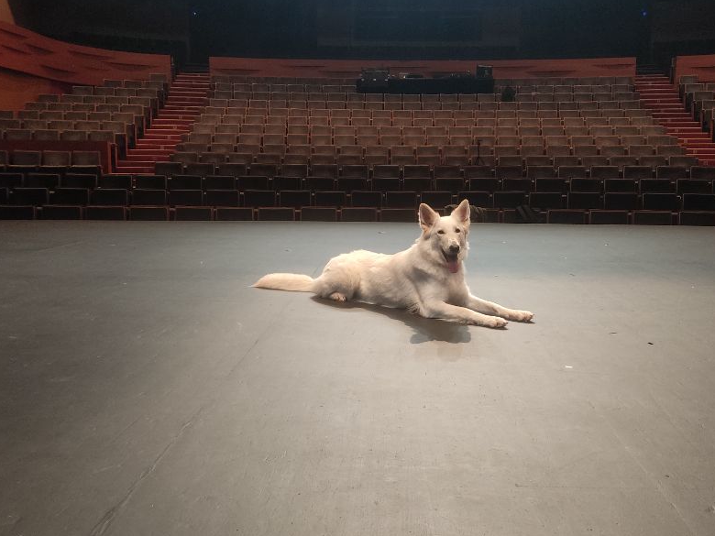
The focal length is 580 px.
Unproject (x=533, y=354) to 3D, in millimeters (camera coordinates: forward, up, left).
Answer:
(2025, -302, -619)

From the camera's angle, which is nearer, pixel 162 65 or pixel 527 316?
pixel 527 316

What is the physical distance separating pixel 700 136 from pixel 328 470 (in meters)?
11.1

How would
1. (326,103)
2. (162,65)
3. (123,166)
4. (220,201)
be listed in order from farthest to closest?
(162,65)
(326,103)
(123,166)
(220,201)

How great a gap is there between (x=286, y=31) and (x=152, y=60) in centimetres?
403

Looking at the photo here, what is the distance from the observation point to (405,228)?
6651 mm

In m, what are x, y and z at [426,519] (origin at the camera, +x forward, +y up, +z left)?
(1.05, -0.45, -0.13)

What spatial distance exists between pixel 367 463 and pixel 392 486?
11 cm

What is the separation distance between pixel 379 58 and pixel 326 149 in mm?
7927

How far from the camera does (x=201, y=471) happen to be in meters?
1.23

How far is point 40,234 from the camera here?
18.8 ft

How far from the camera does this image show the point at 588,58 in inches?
581

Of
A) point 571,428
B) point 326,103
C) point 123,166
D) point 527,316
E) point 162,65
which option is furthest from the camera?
point 162,65

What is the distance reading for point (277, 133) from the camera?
9538 mm

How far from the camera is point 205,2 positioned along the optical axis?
612 inches

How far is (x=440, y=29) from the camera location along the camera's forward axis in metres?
15.6

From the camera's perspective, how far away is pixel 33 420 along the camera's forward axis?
149cm

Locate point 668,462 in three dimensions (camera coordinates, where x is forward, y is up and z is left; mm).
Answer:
(1244, -421, -676)

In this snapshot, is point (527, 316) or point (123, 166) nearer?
point (527, 316)

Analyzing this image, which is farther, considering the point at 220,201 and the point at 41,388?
the point at 220,201

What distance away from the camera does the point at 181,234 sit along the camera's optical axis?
19.4 ft

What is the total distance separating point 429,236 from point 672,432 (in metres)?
1.29

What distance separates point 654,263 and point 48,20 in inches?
562
